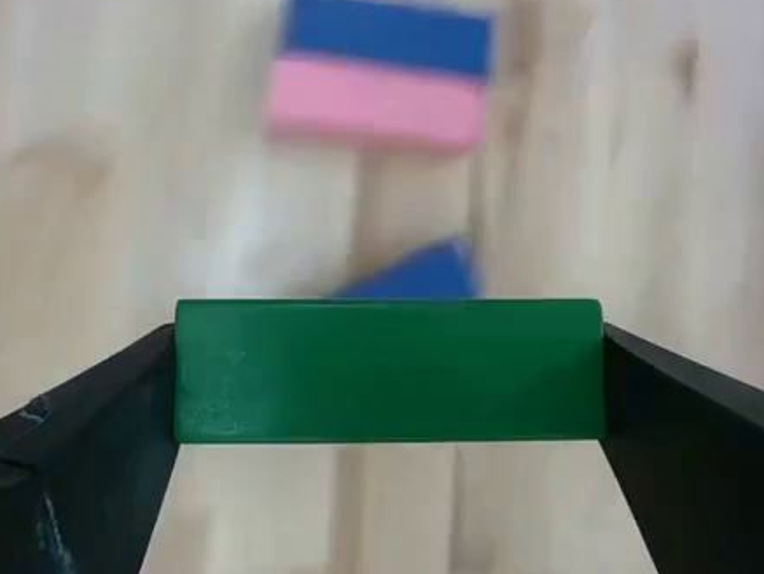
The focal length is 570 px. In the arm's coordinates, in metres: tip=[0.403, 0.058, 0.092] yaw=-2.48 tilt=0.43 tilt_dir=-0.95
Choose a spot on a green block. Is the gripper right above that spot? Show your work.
Green block: pixel (388, 371)
Where the gripper would land: (397, 353)
Gap right in the image ≈ -0.003 m
Gap up in the image ≈ -0.001 m
Image right, in the arm's axes = (cos(yaw), sin(yaw)) = (cos(-2.48), sin(-2.48)) = (-0.789, -0.614)
Image up, in the arm's axes = (-sin(yaw), cos(yaw)) = (0.614, -0.789)
Move = gap right × image right + gap up × image up = -0.003 × (-0.789, -0.614) + (-0.001) × (0.614, -0.789) = (0.002, 0.003) m
Target = tip + move = (0.403, 0.058) + (0.002, 0.003) = (0.405, 0.061) m
Distance to move = √(0.002² + 0.003²) = 0.004 m
Lined up (within 0.02 m)? 0.004 < 0.02, so yes
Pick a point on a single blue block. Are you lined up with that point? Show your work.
Single blue block: pixel (420, 273)
Where the gripper would land: (397, 353)
Gap right in the image ≈ 0.018 m
Gap up in the image ≈ 0.019 m
Image right, in the arm's axes = (cos(yaw), sin(yaw)) = (cos(-2.48), sin(-2.48)) = (-0.789, -0.614)
Image up, in the arm's axes = (-sin(yaw), cos(yaw)) = (0.614, -0.789)
Move = gap right × image right + gap up × image up = 0.018 × (-0.789, -0.614) + 0.019 × (0.614, -0.789) = (-0.003, -0.026) m
Target = tip + move = (0.403, 0.058) + (-0.003, -0.026) = (0.400, 0.032) m
Distance to move = √((-0.003)² + (-0.026)²) = 0.026 m
Lined up (within 0.02 m)? 0.026 ≥ 0.02, so no
